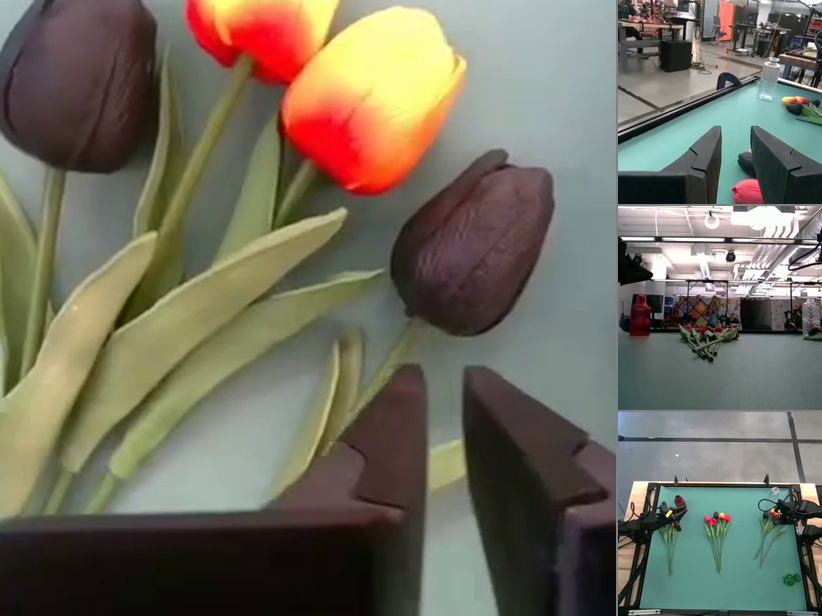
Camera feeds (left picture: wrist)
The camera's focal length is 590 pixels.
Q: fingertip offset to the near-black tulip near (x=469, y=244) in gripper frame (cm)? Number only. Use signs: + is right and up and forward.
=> [0.7, 1.5, 4.4]
